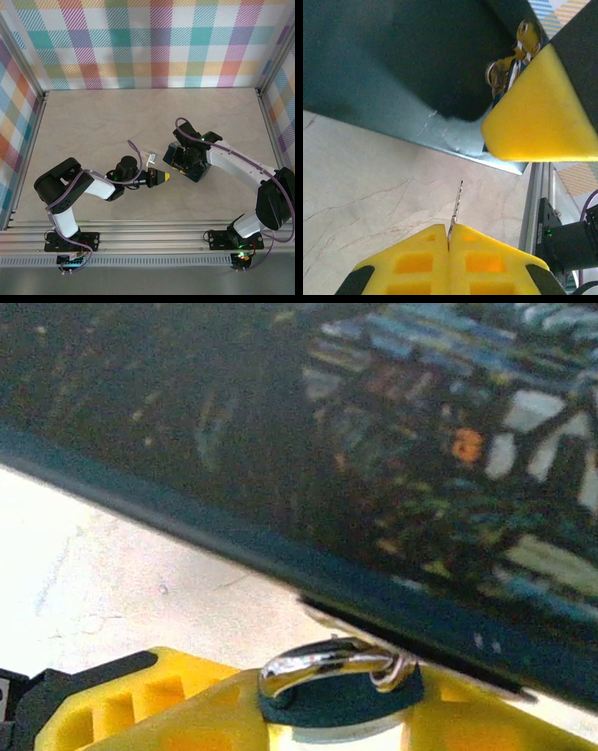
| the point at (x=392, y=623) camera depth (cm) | 6 |
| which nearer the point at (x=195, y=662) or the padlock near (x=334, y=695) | padlock near (x=334, y=695) |
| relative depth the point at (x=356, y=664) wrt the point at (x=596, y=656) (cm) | 2 |
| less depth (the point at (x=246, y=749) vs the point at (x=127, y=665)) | point at (x=246, y=749) |
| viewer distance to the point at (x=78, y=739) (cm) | 14 |
